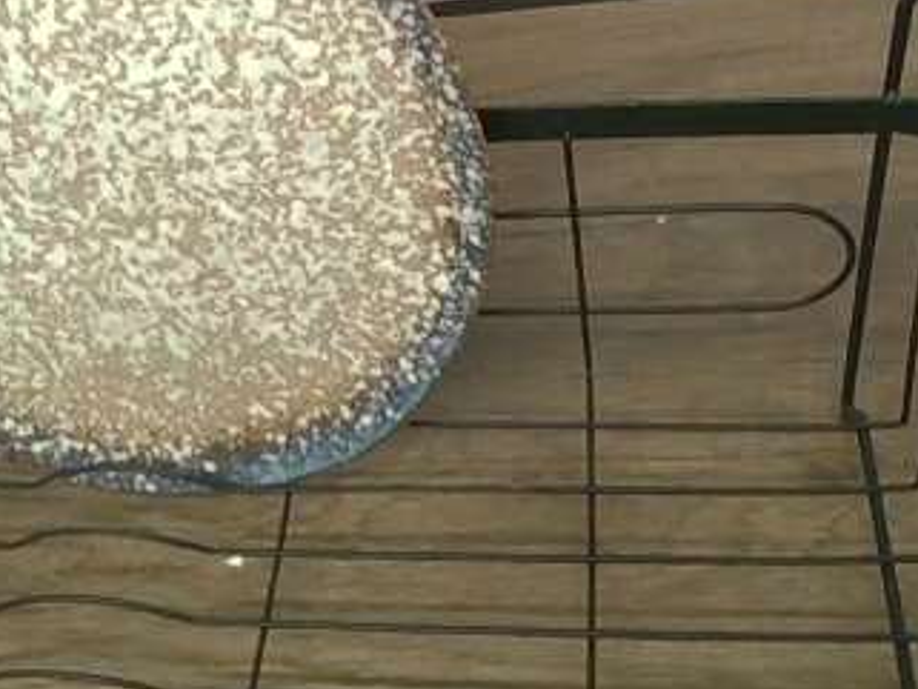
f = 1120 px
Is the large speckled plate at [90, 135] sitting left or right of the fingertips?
left
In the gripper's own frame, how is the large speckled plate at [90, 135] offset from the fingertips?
left by 0.121 m / down by 0.066 m / forward by 0.272 m
